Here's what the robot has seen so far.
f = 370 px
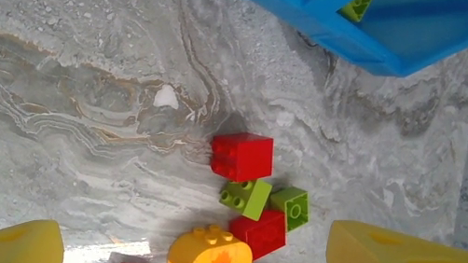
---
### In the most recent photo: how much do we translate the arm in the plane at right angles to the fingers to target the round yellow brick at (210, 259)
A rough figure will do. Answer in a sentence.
Shift it 14 millimeters to the right and 154 millimeters down.

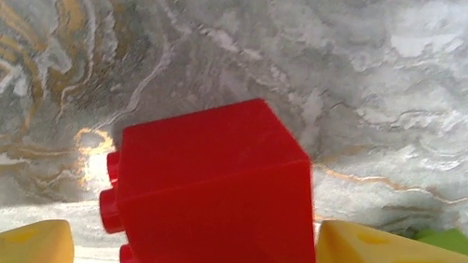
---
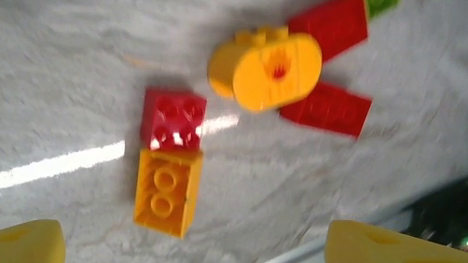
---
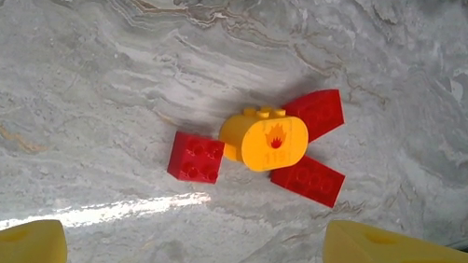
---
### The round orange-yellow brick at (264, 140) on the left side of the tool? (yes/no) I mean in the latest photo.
No

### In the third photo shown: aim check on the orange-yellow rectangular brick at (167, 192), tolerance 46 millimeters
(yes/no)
No

